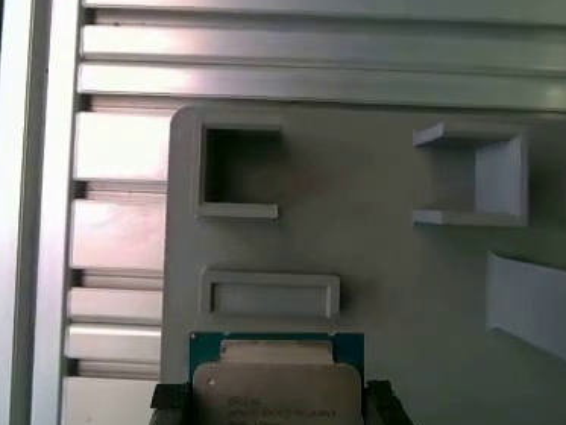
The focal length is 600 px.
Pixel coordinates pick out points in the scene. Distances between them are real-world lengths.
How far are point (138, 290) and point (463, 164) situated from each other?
0.507ft

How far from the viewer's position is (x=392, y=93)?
0.899 feet

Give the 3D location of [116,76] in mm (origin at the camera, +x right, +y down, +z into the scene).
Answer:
(-76, -62, 267)

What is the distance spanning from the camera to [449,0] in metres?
0.275

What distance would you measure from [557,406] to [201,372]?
191 millimetres

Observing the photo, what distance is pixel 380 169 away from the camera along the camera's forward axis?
0.879ft

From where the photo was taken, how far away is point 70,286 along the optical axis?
0.270 m

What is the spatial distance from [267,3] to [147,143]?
84 mm

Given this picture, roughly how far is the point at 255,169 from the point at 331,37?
0.070 m

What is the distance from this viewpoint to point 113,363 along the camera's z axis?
271 mm

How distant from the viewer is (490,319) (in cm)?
27.0

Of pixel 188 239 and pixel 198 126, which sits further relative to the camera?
pixel 188 239

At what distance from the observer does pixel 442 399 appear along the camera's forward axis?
27.1 cm

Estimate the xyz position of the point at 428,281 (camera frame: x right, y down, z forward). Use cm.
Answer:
(6.3, 3.0, 27.0)

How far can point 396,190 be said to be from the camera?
0.880 ft

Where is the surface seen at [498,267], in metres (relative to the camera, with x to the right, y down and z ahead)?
(0.091, 0.023, 0.265)

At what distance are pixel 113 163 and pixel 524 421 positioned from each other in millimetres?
213

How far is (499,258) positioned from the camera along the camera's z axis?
10.45 inches

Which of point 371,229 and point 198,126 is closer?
point 198,126

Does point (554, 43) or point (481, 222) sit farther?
point (554, 43)

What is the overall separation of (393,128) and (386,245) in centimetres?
5.1
